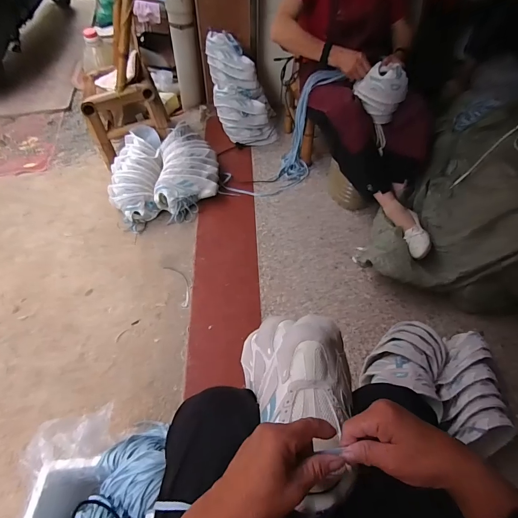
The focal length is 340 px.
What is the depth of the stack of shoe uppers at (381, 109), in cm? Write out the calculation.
Edges: (353, 86), (382, 154)
Physical size ≈ 24.0 cm
Size in pixels = √((382 − 353)² + (154 − 86)²) = 74 px
Distance from the camera = focal length × physical size ÷ size in pixels = 340 × 24.0 ÷ 74 = 110.3 cm
